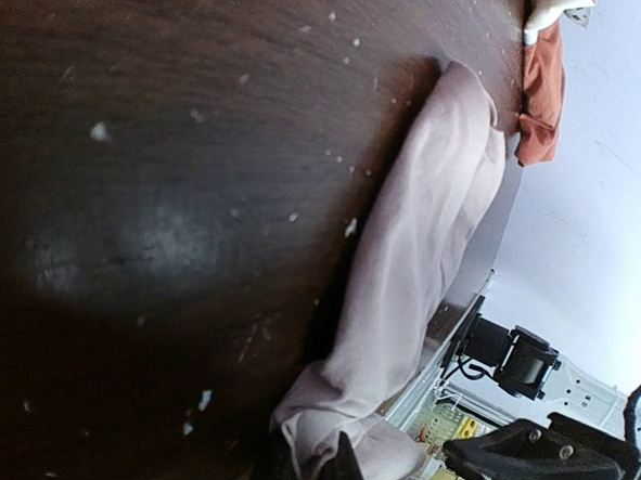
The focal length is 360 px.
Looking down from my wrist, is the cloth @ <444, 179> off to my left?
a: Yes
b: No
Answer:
b
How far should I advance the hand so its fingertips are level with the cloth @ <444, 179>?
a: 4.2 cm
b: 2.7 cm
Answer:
a
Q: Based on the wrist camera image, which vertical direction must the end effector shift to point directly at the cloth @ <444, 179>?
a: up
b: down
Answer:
a
